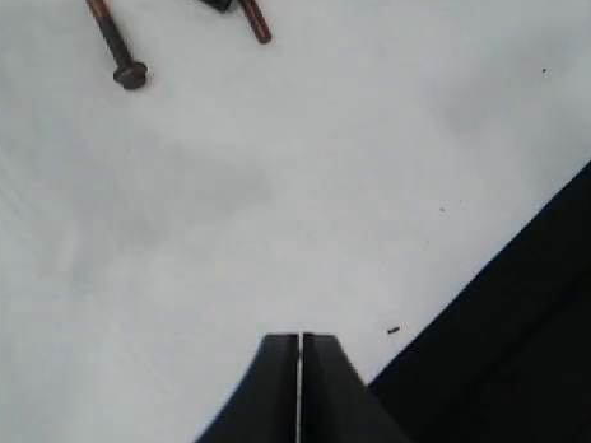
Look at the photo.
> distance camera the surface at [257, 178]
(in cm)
38.4 cm
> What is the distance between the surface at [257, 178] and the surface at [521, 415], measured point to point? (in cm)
21.7 cm
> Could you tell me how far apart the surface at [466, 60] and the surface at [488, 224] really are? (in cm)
11.5 cm
